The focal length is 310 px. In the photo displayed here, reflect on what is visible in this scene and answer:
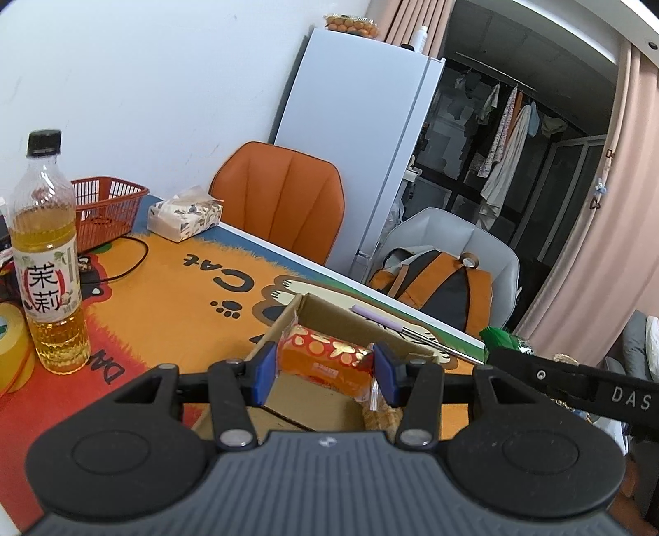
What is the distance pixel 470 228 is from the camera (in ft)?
3.105

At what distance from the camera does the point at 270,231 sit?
1100mm

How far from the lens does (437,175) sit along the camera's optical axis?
3008 millimetres

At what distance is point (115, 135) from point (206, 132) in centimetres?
33.2

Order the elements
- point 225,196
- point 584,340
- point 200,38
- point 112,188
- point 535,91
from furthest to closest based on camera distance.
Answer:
point 535,91 → point 584,340 → point 225,196 → point 200,38 → point 112,188

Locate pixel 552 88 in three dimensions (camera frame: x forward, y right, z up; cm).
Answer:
(182.1, 205.8, 170.3)

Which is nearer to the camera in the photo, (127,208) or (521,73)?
(127,208)

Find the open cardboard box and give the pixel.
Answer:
[330,326]

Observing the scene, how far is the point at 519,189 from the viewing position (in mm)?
2723

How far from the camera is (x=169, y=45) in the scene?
0.500m

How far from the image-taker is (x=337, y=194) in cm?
104.8

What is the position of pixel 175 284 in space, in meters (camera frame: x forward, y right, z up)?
(0.406, -0.218, -0.014)

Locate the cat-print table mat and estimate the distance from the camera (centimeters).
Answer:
(173, 297), 38.2 centimeters

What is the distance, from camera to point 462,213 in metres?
3.096

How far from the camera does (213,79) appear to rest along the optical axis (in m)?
0.703

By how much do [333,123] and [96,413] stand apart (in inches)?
45.92

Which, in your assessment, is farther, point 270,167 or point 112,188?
point 270,167

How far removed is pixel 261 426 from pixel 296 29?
4.075 feet

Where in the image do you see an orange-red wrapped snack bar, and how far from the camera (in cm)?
(325, 355), 14.1 cm

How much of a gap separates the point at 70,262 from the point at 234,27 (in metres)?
0.834
